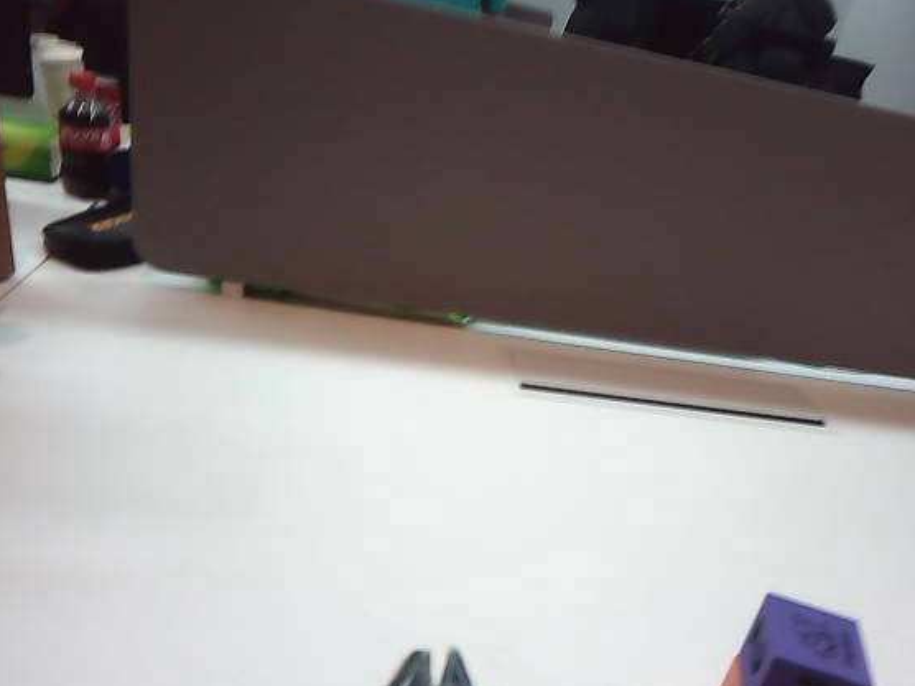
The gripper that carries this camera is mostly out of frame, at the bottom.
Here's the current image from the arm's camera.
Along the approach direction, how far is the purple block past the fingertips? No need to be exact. roughly 196 mm
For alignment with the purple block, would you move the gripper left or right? right
